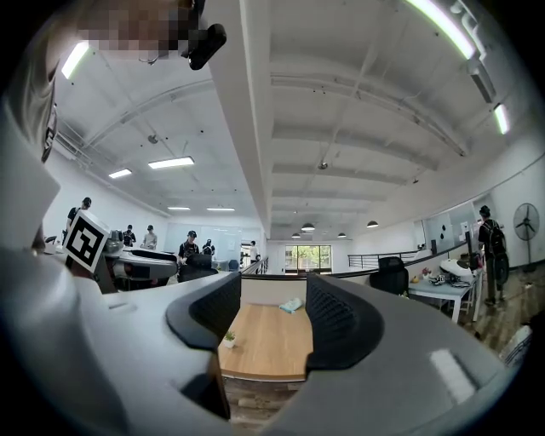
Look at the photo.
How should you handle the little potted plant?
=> Gently, by its pot, keeping it upright.
Is the spot at pixel column 311, row 149 or is the spot at pixel column 244, row 256 the farther one from the camera?
=> The spot at pixel column 244, row 256.
How much distance separates the camera from the spot at pixel column 226, row 246? Report lengths in feet. Round it.
=> 19 feet.
So how far away from us is the white beamed ceiling at column 358, row 111 in this picture? Report lengths in feet. Round it.
=> 6 feet.
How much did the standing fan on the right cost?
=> I can't tell from a photo.
I'd like the distance from the camera to the spot at pixel column 275, row 248. Report lengths in feet. Round it.
=> 21 feet.
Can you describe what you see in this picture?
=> A fisheye view from my gripper shows a bright open room with a white ceiling, several people standing around, desks and chairs, and a wooden surface between the gripper's dark fingers.
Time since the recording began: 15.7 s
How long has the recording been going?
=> The recording has been going for 15.7 seconds.
